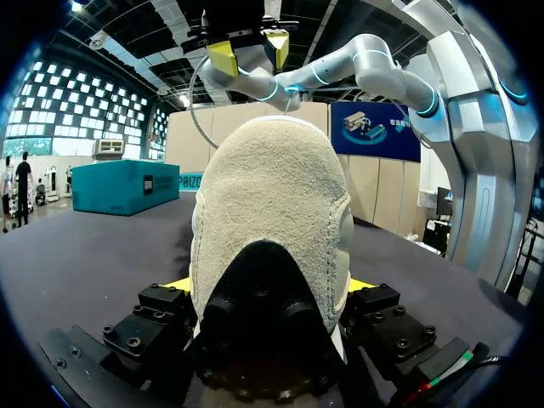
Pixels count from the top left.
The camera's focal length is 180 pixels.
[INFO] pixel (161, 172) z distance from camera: 51.0cm
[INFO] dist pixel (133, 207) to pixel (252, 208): 46.3cm
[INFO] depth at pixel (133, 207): 36.9cm
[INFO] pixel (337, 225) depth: 6.5cm
